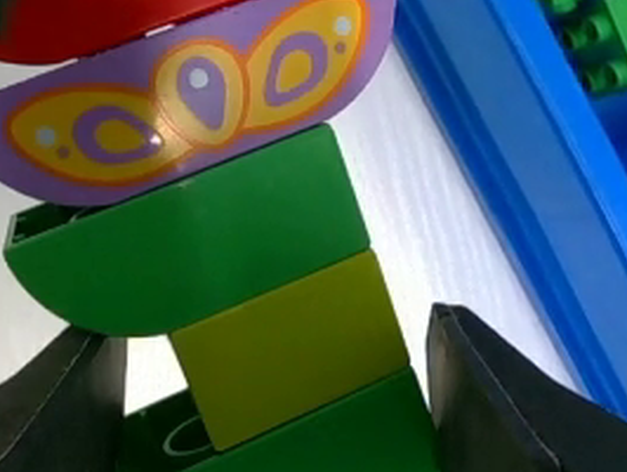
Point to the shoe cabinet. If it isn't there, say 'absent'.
absent
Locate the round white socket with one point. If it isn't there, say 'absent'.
absent
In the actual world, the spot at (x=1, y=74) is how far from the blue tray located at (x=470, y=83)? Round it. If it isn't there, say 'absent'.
15 centimeters.
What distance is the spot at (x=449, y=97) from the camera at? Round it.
31 centimeters.
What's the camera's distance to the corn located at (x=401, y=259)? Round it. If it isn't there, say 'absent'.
absent
